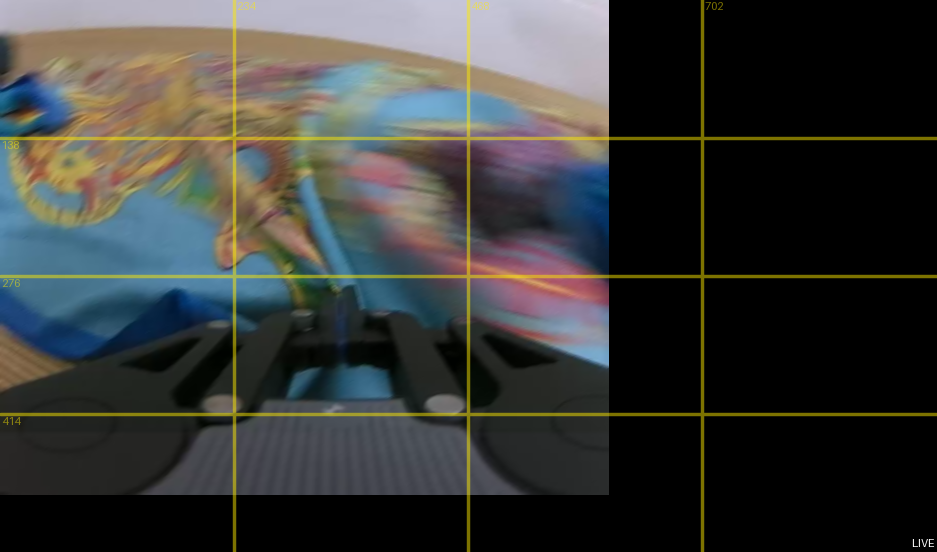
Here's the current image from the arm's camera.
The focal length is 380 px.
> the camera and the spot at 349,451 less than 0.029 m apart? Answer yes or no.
no
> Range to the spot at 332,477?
0.047 m
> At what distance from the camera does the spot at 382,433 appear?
0.054 m
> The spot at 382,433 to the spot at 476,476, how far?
0.017 m
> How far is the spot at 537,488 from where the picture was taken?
0.038 m
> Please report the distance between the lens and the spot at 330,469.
0.048 m
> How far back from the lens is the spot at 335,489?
0.045 m
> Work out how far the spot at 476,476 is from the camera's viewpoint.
0.043 m
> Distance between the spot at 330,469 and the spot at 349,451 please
0.005 m
